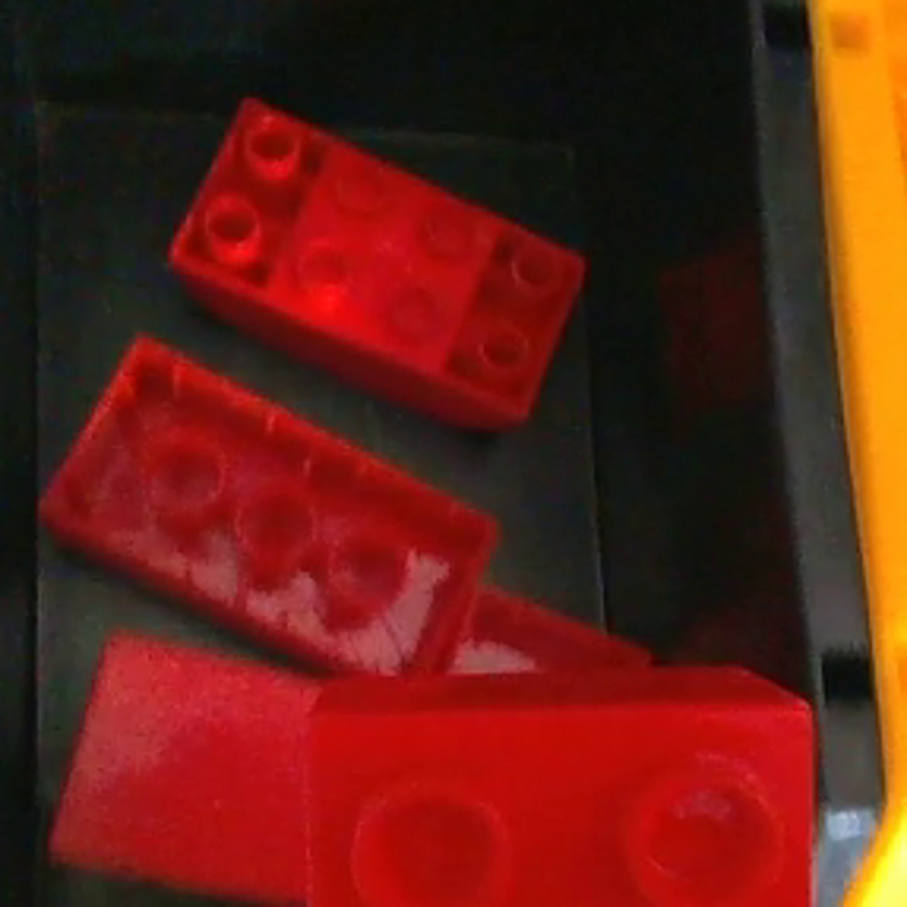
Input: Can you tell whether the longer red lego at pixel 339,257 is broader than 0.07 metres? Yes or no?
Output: No.
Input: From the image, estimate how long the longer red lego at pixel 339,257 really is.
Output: 0.064 metres.
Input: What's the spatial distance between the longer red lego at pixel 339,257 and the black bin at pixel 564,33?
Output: 0.053 metres.
